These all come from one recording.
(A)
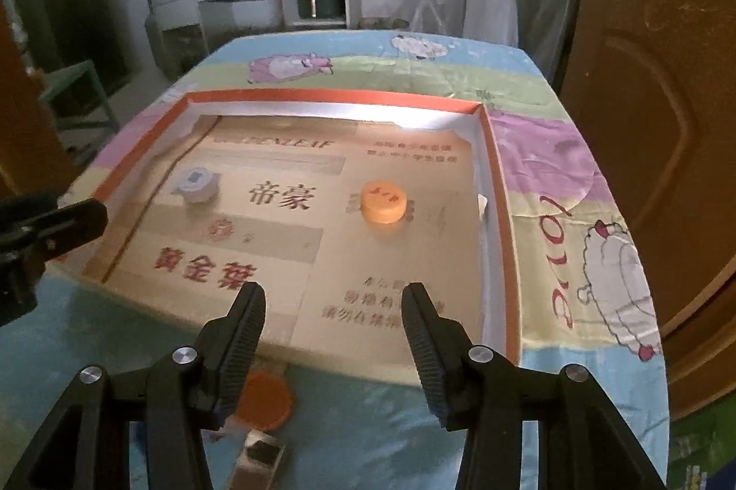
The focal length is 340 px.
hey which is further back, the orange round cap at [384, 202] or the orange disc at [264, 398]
orange round cap
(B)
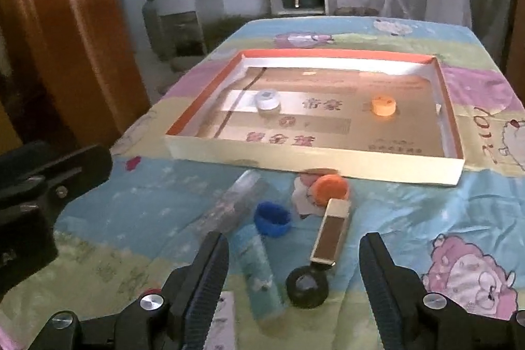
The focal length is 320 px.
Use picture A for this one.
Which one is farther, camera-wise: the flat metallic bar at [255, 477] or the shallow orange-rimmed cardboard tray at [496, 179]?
shallow orange-rimmed cardboard tray
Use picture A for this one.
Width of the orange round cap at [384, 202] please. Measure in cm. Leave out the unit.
3.0
